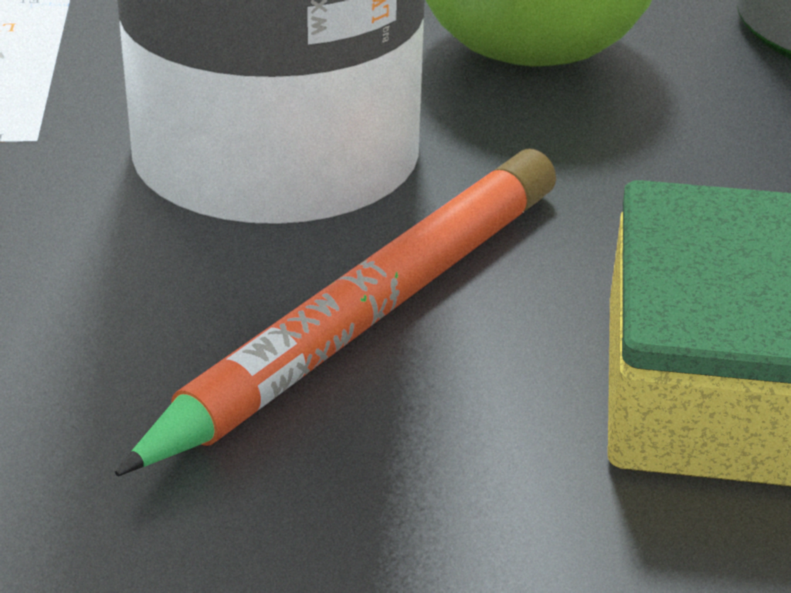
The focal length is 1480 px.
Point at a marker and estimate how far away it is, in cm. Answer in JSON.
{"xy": [341, 311], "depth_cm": 31.6}
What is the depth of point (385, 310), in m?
0.326
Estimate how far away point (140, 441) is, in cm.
28.5
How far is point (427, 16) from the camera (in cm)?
46.1
